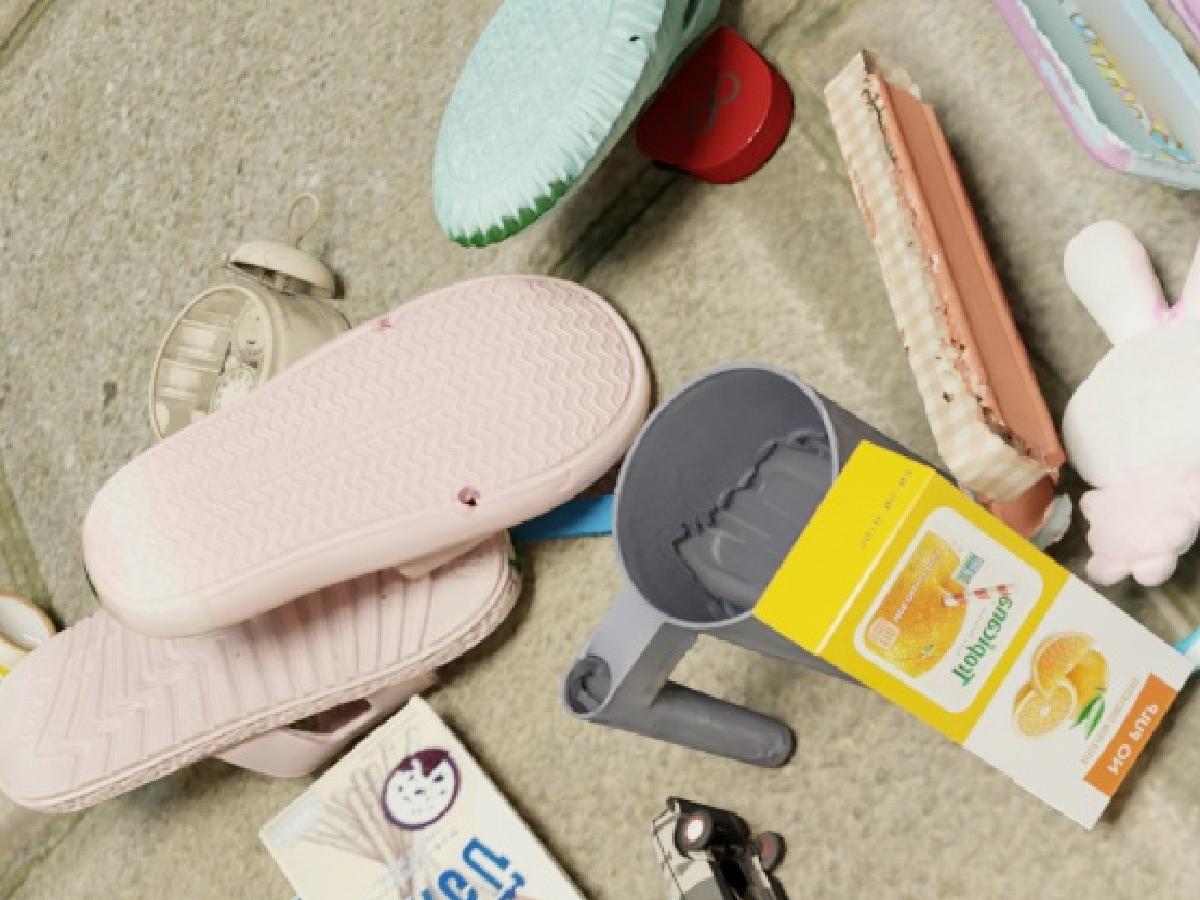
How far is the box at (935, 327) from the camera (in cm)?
64.2
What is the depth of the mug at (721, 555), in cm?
63.4
